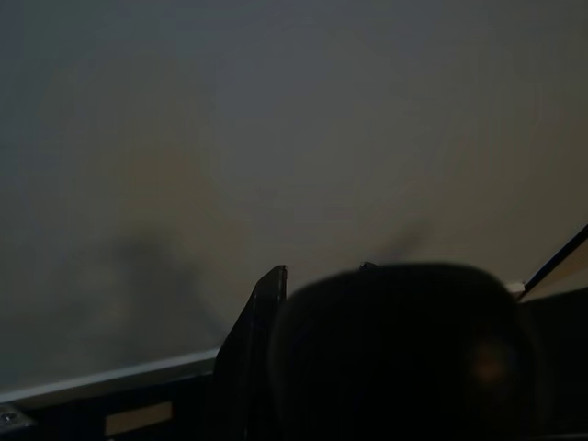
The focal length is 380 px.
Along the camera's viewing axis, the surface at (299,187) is 39.0 centimetres out.
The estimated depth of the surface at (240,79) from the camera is 28.6 centimetres.
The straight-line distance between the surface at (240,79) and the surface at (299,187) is 13.6 centimetres.
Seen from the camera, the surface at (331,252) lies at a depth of 49.0 centimetres.
